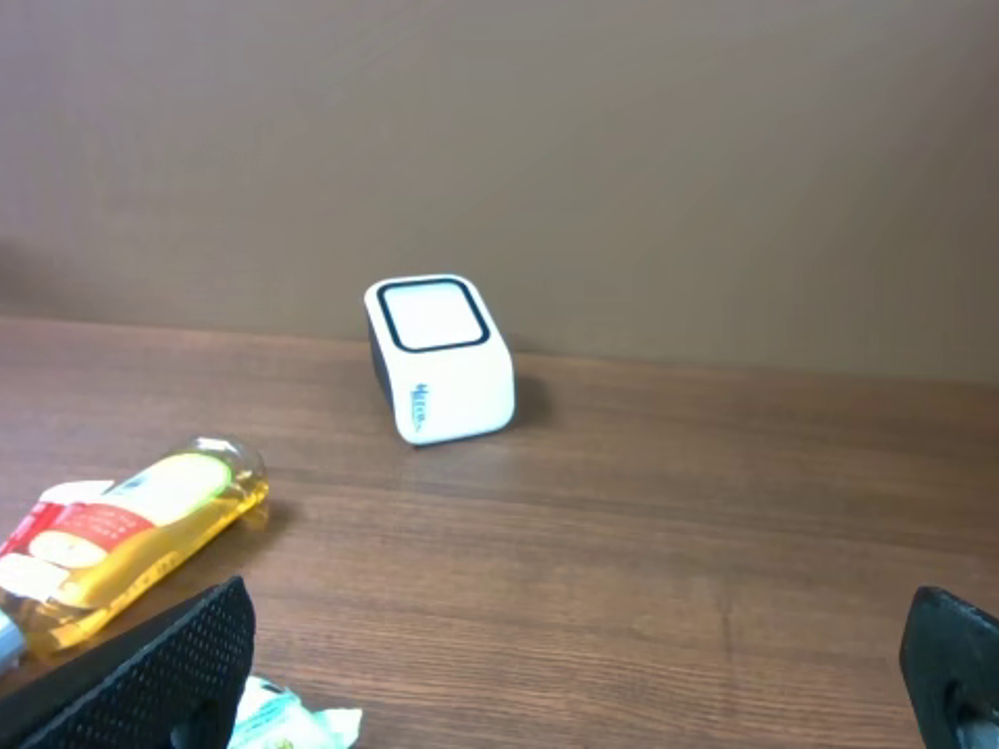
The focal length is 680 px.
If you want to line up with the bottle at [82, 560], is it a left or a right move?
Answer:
Left
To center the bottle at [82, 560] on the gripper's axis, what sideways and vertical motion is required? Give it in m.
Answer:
Left 0.227 m; down 0.133 m
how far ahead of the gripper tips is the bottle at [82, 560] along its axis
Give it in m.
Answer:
Roughly 0.167 m
